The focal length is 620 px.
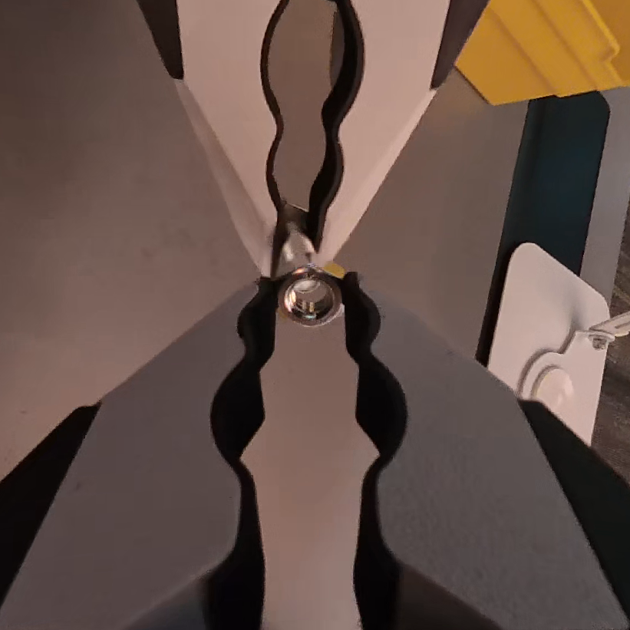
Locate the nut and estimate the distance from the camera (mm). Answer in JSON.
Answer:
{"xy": [307, 301], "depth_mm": 152}

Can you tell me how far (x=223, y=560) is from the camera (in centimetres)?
7.0

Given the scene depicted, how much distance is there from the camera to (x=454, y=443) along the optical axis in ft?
0.284

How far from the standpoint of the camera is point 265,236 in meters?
0.174

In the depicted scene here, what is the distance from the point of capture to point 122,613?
0.212 feet

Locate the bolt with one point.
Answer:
(299,252)

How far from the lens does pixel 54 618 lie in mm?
64
